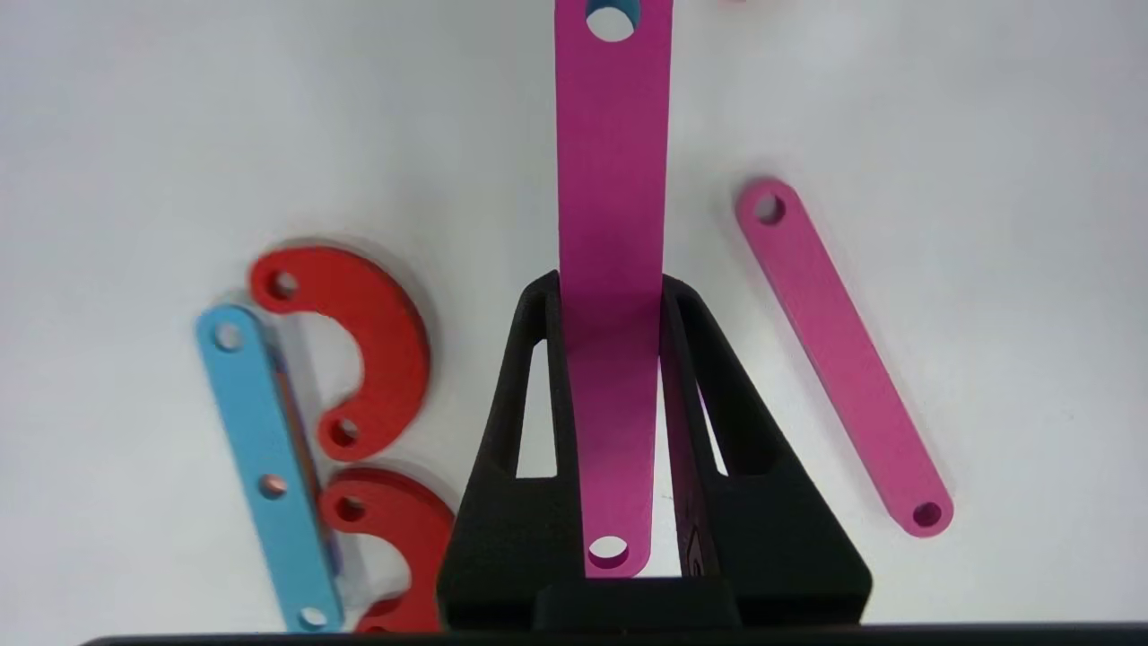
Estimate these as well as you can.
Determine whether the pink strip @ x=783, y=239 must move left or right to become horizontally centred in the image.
left
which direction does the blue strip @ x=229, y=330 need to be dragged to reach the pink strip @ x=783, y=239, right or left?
right
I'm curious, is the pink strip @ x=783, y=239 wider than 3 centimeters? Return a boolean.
False
